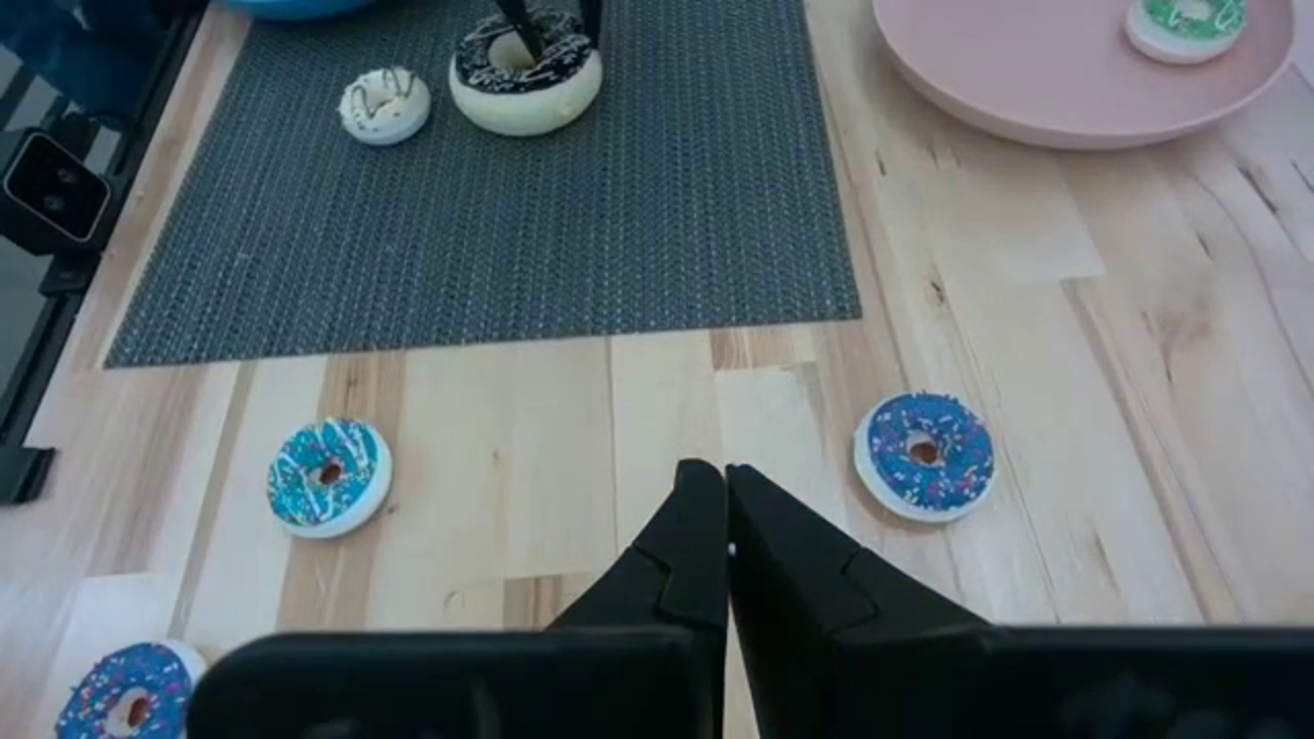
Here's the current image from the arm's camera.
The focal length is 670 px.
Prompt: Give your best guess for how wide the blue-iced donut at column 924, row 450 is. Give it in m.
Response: 0.048 meters.

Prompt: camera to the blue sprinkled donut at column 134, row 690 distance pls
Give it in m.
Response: 0.231 meters.

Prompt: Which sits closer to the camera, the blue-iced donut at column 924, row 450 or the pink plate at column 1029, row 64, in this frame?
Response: The blue-iced donut.

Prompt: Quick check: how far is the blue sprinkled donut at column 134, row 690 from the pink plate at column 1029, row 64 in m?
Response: 0.477 meters.

